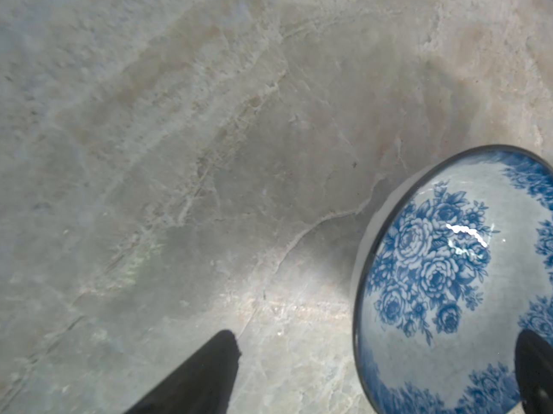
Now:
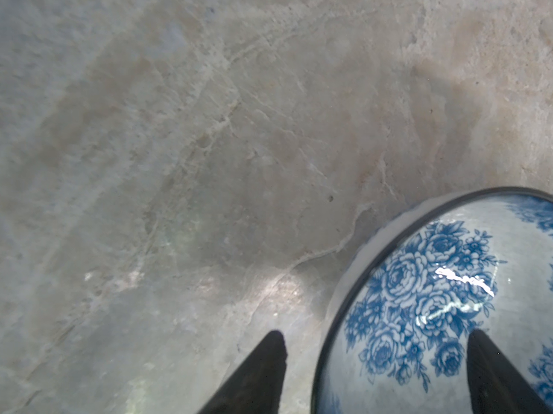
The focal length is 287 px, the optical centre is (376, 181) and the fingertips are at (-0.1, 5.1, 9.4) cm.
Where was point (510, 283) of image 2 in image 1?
[502, 251]
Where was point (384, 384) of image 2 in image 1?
[394, 334]
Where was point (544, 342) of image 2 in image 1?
[531, 299]
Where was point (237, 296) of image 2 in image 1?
[268, 245]
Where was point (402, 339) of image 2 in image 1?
[408, 297]
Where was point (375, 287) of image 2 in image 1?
[389, 245]
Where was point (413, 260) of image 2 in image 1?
[421, 226]
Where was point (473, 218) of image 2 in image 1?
[474, 189]
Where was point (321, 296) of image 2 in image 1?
[339, 254]
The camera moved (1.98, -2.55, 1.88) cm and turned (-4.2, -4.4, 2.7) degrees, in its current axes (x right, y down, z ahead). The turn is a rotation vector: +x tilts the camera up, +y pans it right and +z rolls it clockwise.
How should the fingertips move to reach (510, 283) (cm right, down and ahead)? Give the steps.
Match in image 1: (502, 251)
Lens distortion: small
With the camera's turn undone = (502, 251) rotated by (4.2, 4.4, -2.7) degrees = (530, 225)
Disparity in y = 225 - 283 = -58 px
Pixels from centre = 225 - 181 = 44 px
Depth = (focal length * move down - pixels from centre * move ahead) / disparity = (287 * (-2.55) - 44 * 1.88) / (-58) = (-731.85 - 82.72) / (-58) = -814.57 / (-58) = 14.0 cm
Right of the camera ≈ 6.6 cm
Down from the camera ≈ 4.7 cm
From the fingertips = (right, down, depth) - fingertips = (6.6, 4.7, 14.0) - (-0.1, 5.1, 9.4) = (6.7, -0.4, 4.6) cm
Between the fingers? no
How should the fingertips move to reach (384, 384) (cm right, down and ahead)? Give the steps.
Match in image 1: (394, 334)
Lens distortion: small
With the camera's turn undone = (394, 334) rotated by (4.2, 4.4, -2.7) degrees = (422, 308)
Disparity in y = 308 - 384 = -76 px
Pixels from centre = 308 - 181 = 127 px
Depth = (focal length * move down - pixels from centre * move ahead) / disparity = (287 * (-2.55) - 127 * 1.88) / (-76) = (-731.85 - 238.76) / (-76) = -970.61 / (-76) = 12.8 cm
Right of the camera ≈ 0.4 cm
Down from the camera ≈ 8.5 cm
From the fingertips = (right, down, depth) - fingertips = (0.4, 8.5, 12.8) - (-0.1, 5.1, 9.4) = (0.5, 3.4, 3.4) cm
Between the fingers? no
